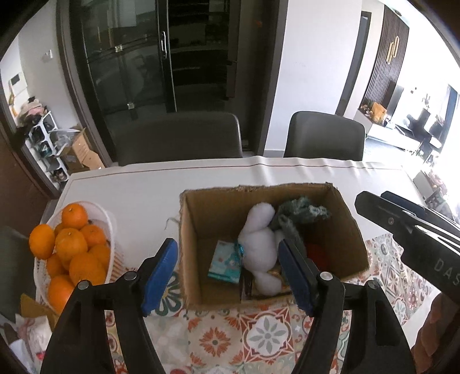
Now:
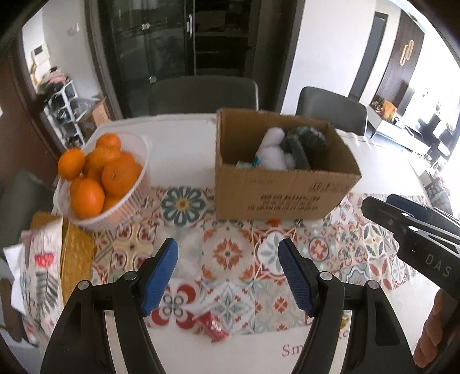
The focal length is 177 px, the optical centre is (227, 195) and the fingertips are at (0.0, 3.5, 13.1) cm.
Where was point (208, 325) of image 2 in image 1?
out of view
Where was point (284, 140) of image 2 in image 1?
[273, 219]
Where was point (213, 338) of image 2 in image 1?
out of view
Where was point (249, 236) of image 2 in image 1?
[237, 324]
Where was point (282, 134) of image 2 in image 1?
[271, 212]
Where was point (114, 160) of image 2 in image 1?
[79, 253]
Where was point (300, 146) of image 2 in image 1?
[294, 231]
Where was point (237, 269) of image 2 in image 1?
[226, 356]
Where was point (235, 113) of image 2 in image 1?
[204, 196]
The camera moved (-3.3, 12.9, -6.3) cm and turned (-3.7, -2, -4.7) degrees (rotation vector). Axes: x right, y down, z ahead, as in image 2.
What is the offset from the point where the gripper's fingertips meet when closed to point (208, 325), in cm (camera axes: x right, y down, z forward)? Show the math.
In image 1: out of view, so can't triangulate
Depth by eye ≈ 22.2 cm
Right of the camera ≈ -3.0 cm
Down from the camera ≈ 20.3 cm
Offset = (right, down, depth) - fingertips = (-3.0, 20.3, 22.2) - (0.0, 3.5, 13.1) = (-3.0, 16.8, 9.1) cm
If I closed now, would that point be between the fingertips? no
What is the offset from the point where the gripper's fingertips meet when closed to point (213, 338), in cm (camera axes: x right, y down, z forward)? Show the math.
In image 1: out of view, so can't triangulate
Depth by eye ≈ 21.0 cm
Right of the camera ≈ -2.3 cm
Down from the camera ≈ 22.3 cm
Offset = (right, down, depth) - fingertips = (-2.3, 22.3, 21.0) - (0.0, 3.5, 13.1) = (-2.3, 18.8, 7.9) cm
If I closed now, would that point be between the fingertips? no
